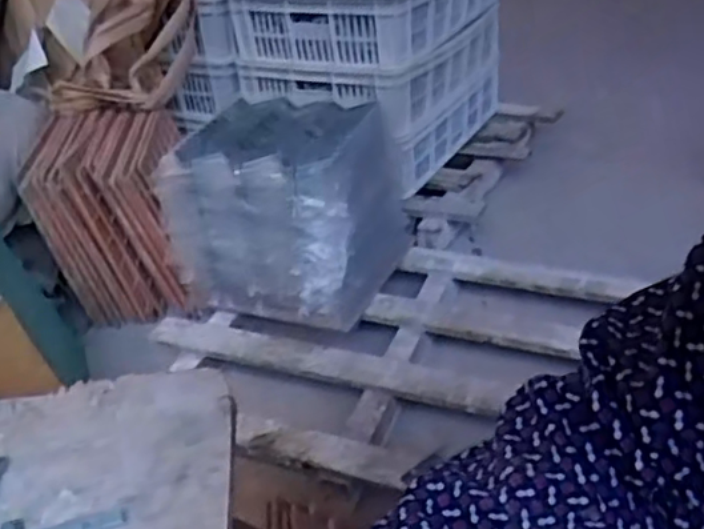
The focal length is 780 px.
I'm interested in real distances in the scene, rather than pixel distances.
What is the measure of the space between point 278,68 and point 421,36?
0.331m

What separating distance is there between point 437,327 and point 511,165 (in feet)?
2.119

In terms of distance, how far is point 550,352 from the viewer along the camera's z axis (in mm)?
1213

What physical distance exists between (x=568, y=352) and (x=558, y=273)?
0.793 ft

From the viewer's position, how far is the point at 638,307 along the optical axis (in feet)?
1.246

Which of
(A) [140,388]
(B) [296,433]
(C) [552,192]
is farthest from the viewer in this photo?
(C) [552,192]

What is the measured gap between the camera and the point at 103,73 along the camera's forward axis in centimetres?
166.6

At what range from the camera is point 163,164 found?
1274 mm

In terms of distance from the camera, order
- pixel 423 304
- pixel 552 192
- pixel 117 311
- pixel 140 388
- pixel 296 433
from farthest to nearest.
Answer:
pixel 552 192, pixel 117 311, pixel 423 304, pixel 296 433, pixel 140 388

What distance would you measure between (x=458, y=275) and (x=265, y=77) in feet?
2.118

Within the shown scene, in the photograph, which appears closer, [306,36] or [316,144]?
[316,144]

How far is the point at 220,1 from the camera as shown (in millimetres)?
1771

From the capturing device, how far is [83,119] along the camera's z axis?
1.680 m

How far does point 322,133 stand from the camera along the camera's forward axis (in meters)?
1.265

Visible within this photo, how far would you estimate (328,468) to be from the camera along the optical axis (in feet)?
3.440

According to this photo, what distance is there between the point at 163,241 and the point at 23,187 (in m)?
0.289

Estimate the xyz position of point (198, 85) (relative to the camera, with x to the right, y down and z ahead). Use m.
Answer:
(-0.363, -0.422, 1.863)

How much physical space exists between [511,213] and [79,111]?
3.121ft

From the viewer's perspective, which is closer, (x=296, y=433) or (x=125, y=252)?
(x=296, y=433)

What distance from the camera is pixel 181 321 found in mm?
1396

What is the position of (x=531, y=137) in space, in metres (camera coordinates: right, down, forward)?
(0.441, -0.310, 1.925)

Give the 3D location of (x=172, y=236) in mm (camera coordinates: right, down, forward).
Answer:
(-300, -47, 1310)

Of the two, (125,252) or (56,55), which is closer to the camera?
(125,252)
